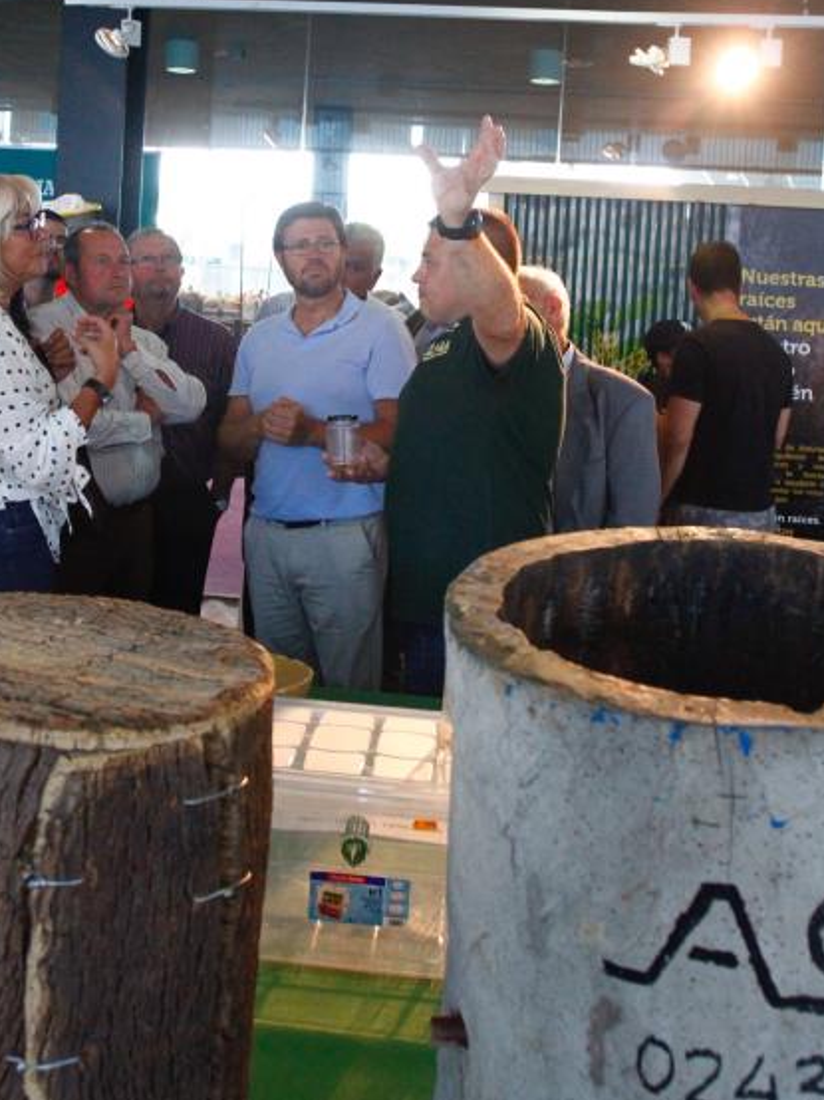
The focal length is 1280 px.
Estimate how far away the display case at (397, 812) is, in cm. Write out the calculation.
Edge pixels: (366, 703), (350, 971)
Physical size ≈ 35.7 cm
Apparent size = √((366 − 350)² + (971 − 703)²) = 268 px
Depth = focal length × physical size ÷ apparent size = 1280 × 35.7 ÷ 268 = 170.5 cm
